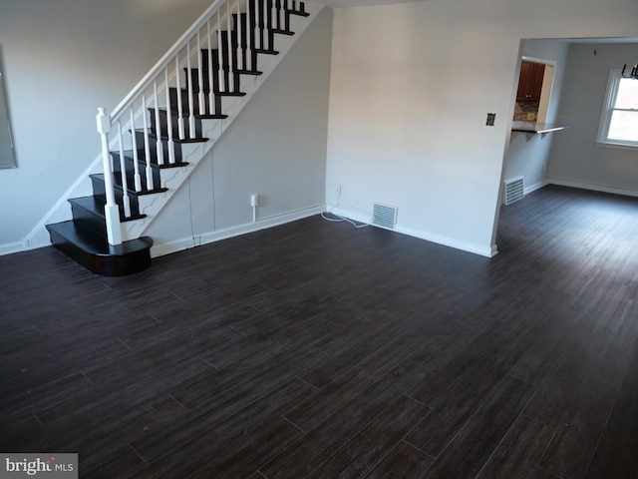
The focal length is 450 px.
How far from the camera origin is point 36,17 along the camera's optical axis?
3840 millimetres

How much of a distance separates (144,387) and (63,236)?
2259mm

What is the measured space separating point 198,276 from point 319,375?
1.71m

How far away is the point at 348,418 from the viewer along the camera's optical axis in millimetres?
2381

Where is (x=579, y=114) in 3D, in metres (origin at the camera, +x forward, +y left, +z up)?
(7.99, -4.59, 2.20)

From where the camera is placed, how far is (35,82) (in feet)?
13.0

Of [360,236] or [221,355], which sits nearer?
[221,355]

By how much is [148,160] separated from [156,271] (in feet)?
3.34

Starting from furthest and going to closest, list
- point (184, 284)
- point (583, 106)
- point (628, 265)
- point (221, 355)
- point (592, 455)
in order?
point (583, 106)
point (628, 265)
point (184, 284)
point (221, 355)
point (592, 455)

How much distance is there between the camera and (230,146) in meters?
4.75

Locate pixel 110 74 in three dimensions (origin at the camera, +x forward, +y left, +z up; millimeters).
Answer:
(4363, 2006, 1585)

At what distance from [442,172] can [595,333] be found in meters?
2.22

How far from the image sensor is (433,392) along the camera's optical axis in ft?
8.59

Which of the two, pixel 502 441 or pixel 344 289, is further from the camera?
pixel 344 289

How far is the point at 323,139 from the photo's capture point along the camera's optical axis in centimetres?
579

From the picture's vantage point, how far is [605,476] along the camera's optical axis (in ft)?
6.86

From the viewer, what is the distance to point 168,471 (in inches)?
79.0

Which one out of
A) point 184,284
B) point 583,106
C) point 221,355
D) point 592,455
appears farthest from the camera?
point 583,106

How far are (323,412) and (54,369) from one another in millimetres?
1594

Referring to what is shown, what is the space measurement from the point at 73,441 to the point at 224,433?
70 cm

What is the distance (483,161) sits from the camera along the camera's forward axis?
4.53m

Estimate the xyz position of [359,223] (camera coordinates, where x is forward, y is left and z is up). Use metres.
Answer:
(5.68, -0.50, 0.21)

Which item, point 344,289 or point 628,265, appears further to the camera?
point 628,265
